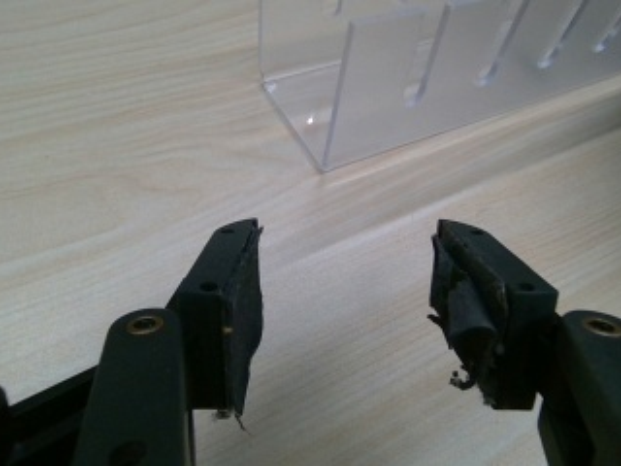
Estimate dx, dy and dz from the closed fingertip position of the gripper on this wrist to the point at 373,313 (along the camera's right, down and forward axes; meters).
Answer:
(0.013, 0.022, 0.040)

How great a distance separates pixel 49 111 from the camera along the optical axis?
191 millimetres

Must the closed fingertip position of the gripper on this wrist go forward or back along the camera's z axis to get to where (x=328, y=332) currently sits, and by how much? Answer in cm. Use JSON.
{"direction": "forward", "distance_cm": 3.4}

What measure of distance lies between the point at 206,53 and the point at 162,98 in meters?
0.04

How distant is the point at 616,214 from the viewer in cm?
19.3

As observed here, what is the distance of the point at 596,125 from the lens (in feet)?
0.74

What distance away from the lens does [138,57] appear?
21.8 centimetres

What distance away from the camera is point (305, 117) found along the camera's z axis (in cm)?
20.4

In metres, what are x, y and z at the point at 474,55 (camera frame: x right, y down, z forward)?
(0.064, -0.070, 0.164)

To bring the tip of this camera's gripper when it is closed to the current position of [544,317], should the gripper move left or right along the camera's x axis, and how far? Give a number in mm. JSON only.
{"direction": "right", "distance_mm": 31}

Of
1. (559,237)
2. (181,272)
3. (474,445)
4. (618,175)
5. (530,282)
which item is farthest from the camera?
(618,175)

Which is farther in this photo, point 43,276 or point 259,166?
point 259,166

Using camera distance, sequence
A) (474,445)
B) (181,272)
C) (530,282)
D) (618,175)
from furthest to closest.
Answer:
(618,175) > (181,272) > (474,445) > (530,282)

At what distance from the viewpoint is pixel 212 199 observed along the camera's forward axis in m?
0.17

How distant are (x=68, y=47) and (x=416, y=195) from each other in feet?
0.63

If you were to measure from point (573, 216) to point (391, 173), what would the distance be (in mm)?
85

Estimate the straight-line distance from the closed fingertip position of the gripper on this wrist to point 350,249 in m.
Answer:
0.05

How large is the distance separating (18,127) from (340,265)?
0.15 metres

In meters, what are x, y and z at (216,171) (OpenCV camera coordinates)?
(-0.040, -0.026, 0.181)

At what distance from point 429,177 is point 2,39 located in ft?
0.74

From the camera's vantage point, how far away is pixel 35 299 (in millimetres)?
143

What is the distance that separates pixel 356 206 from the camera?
179 millimetres

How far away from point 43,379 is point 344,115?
133 mm

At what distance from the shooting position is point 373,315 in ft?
0.50

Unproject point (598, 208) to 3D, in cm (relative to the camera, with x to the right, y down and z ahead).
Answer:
(13.4, -1.1, 19.4)

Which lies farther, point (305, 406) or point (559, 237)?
point (559, 237)

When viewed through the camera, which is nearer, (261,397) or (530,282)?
(530,282)
